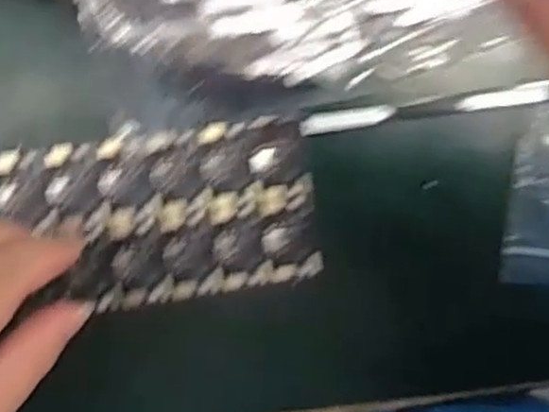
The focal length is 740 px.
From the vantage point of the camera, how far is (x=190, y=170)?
0.326m

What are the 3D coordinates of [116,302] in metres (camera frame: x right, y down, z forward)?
(-0.070, 0.043, 0.325)

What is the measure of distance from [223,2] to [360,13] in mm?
60

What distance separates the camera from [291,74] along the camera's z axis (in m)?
0.326

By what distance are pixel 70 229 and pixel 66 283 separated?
0.024 meters

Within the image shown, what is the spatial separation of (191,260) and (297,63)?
0.323 feet

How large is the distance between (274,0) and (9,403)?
0.194m

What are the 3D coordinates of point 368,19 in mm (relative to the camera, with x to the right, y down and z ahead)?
(41, -81, 326)

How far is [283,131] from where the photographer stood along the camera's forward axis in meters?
0.331

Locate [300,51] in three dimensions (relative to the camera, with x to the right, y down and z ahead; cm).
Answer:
(1.1, -6.8, 32.5)

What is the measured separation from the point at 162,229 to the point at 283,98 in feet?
0.258

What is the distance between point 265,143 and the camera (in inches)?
13.03

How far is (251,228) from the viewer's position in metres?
0.333

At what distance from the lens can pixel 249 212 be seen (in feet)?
1.091

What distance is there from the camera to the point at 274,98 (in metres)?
0.327

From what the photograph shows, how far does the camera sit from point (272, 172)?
0.333 meters

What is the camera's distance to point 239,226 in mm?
332

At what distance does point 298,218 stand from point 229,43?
8.3 centimetres
